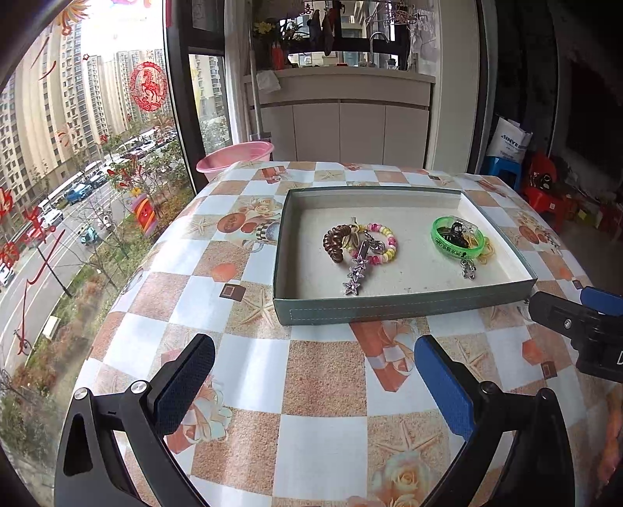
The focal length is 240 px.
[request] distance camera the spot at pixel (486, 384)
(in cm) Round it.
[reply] 6 cm
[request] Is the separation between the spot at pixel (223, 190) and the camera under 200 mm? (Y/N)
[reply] N
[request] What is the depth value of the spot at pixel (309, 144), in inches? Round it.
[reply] 56 in
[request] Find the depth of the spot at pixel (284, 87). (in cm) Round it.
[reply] 115 cm
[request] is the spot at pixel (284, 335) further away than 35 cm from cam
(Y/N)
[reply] N
